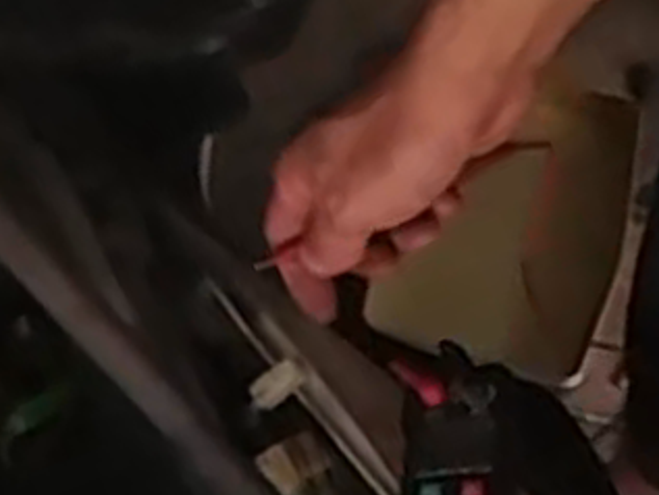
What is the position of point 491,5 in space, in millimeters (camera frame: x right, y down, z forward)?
(53, -80, 481)

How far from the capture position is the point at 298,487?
2.144 feet

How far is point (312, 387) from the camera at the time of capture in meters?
0.68

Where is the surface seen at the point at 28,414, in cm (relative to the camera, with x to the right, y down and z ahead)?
(-16.6, 9.2, 79.9)

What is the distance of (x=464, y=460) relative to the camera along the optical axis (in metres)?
0.61

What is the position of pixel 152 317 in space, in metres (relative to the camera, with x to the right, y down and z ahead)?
(-0.086, 0.034, 0.710)

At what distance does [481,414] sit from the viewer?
0.62 meters

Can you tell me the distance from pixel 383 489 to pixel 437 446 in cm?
5.5

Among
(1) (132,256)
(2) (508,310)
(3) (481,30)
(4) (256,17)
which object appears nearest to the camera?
(3) (481,30)

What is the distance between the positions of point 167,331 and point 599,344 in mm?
785

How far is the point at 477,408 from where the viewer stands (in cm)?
62.3

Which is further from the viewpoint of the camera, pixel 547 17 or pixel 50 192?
pixel 50 192

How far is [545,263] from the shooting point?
1410 millimetres

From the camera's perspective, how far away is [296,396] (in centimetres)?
67.4

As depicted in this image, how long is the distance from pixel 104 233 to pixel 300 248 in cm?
15.4

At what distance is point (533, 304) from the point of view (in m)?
1.41

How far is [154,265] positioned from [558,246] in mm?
744

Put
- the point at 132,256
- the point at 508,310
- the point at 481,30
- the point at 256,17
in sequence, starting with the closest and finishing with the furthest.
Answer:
the point at 481,30, the point at 256,17, the point at 132,256, the point at 508,310

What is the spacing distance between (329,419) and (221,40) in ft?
0.61

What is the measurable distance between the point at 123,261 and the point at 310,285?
14.1 cm

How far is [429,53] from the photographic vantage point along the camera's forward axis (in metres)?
0.50

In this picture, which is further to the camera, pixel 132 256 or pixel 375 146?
pixel 132 256
